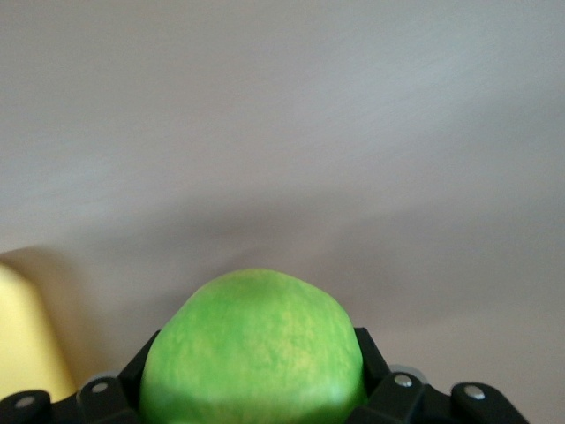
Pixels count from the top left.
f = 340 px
Please report the distance between the lens and the point at [113, 189]. Roughly is fine.
Answer: 0.22 meters.
Please report the distance between the lens and the point at [400, 87]. Roughly is fine.
Answer: 0.20 meters.
Please report the distance between the lens and the point at [462, 109]. Roughly is fine.
Answer: 0.20 meters.
Please report the distance between the lens and the point at [88, 376]. Roughly is fine.
Answer: 0.24 meters.
Please report the distance between the lens and the point at [85, 146]. Roughly is fine.
Answer: 0.22 meters.
Please report the distance between the lens and the point at [188, 44]. Roughly is fine.
Answer: 0.20 meters.
please estimate depth for the point at [252, 215]
Roughly is fine.
Answer: 0.22 meters.
